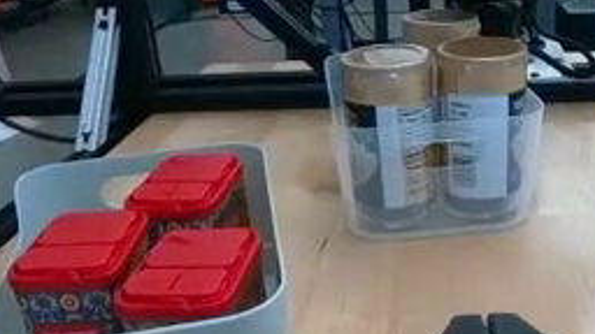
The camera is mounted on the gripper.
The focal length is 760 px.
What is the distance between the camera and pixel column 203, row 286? 30.1 cm.
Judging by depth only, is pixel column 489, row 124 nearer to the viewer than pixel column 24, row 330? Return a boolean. False
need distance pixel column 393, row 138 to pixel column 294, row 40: 32.0 cm.
